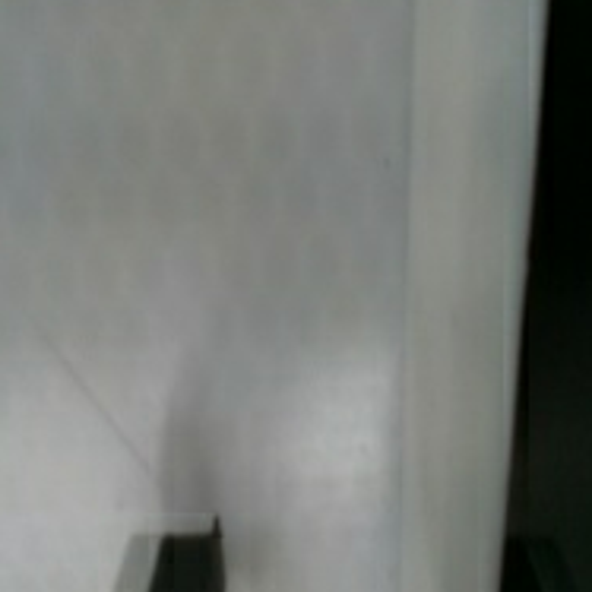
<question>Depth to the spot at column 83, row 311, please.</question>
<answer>8.1 cm.</answer>
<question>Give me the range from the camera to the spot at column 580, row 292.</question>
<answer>8.0 cm.</answer>
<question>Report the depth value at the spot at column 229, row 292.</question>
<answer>7.9 cm.</answer>
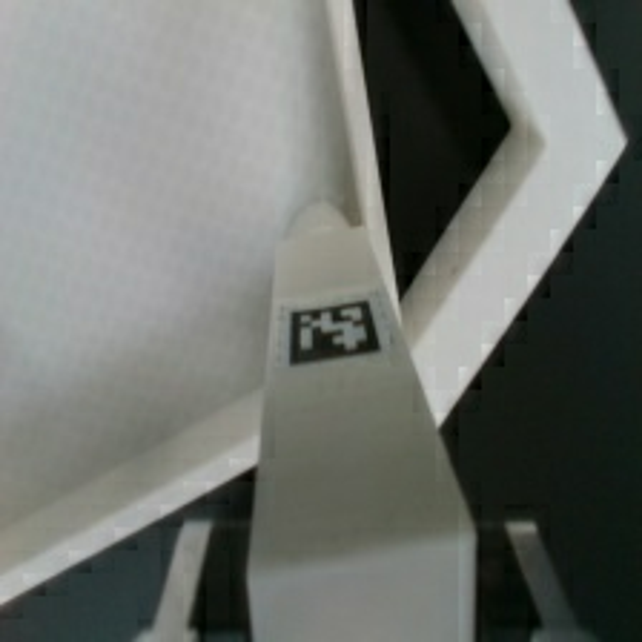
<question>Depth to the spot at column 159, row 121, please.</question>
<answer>17.3 cm.</answer>
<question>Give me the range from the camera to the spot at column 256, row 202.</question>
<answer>18.0 cm.</answer>
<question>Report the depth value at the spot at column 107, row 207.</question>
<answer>17.9 cm.</answer>
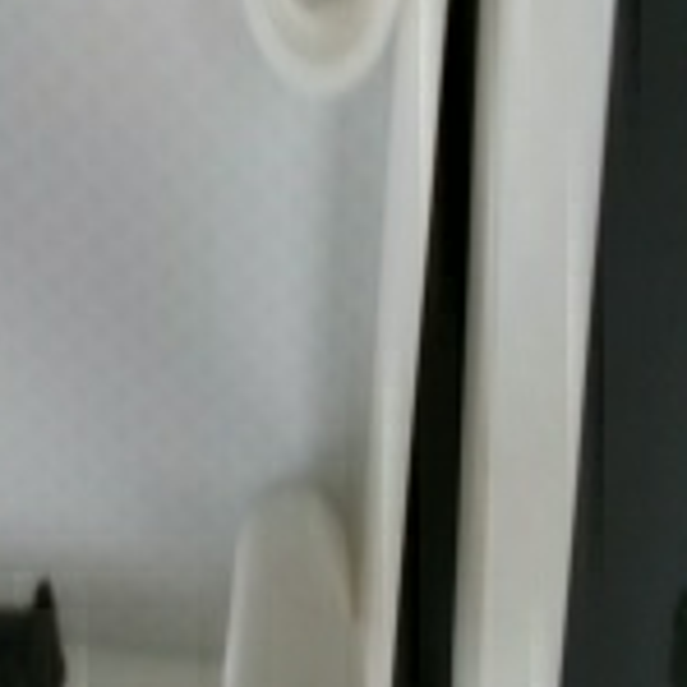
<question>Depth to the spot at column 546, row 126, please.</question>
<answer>15.1 cm.</answer>
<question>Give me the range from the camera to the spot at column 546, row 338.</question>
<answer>16.7 cm.</answer>
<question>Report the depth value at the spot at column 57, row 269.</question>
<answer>18.4 cm.</answer>
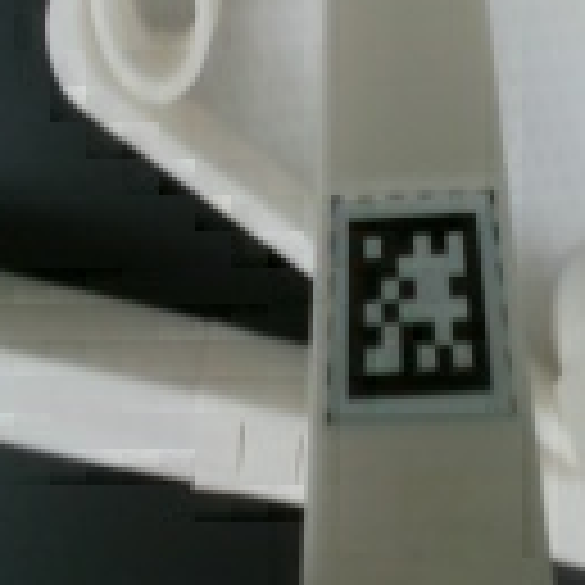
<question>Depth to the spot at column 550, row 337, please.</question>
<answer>25.1 cm.</answer>
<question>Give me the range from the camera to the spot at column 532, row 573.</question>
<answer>7.7 cm.</answer>
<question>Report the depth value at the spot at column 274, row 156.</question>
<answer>24.4 cm.</answer>
